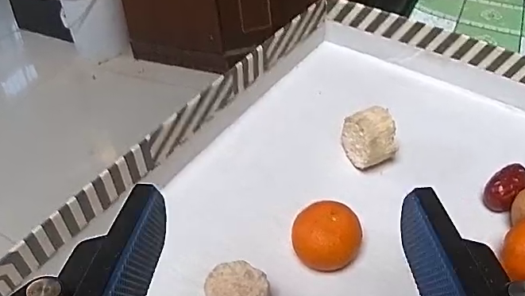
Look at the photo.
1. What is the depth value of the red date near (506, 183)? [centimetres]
In camera coordinates, the red date near (506, 183) has a depth of 22.5 cm.
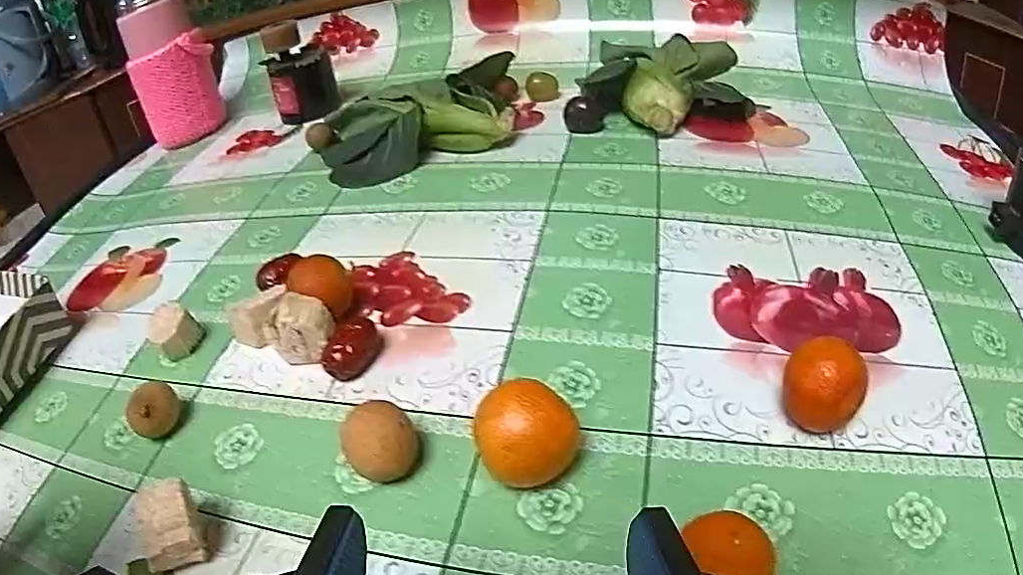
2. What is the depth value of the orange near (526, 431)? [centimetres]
In camera coordinates, the orange near (526, 431) has a depth of 18.3 cm.
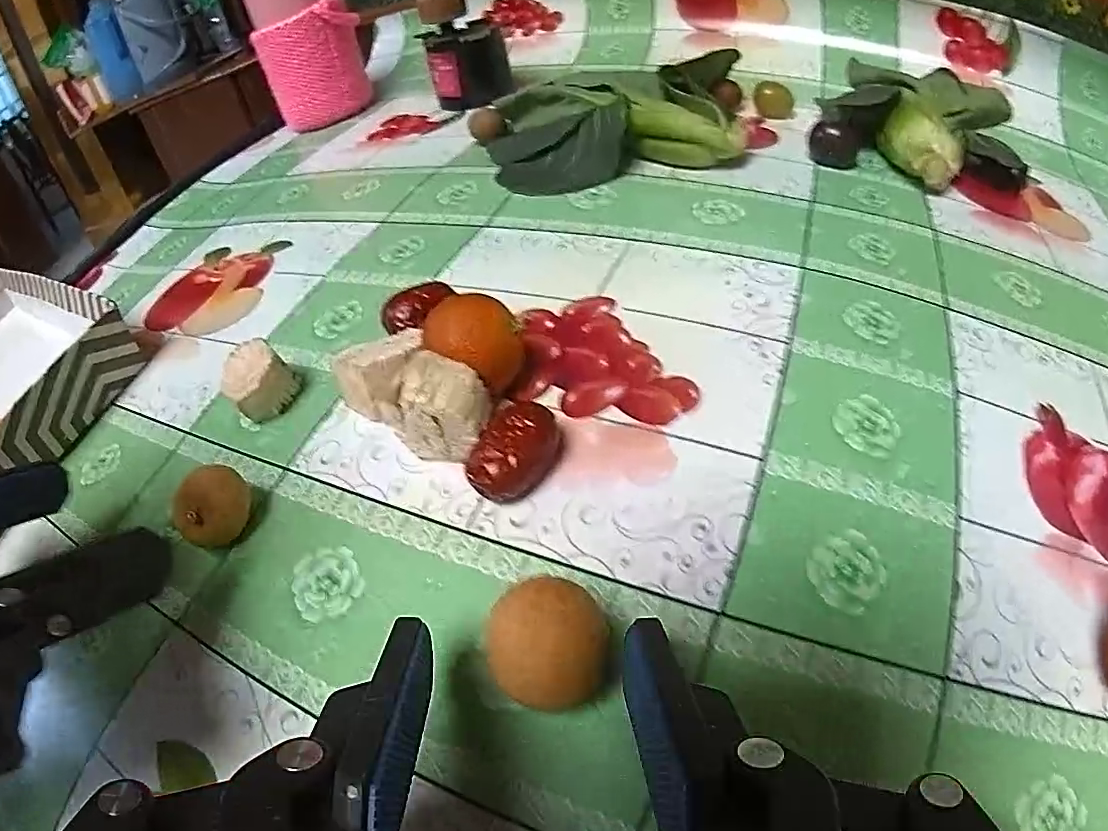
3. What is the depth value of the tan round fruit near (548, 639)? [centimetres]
In camera coordinates, the tan round fruit near (548, 639) has a depth of 11.7 cm.
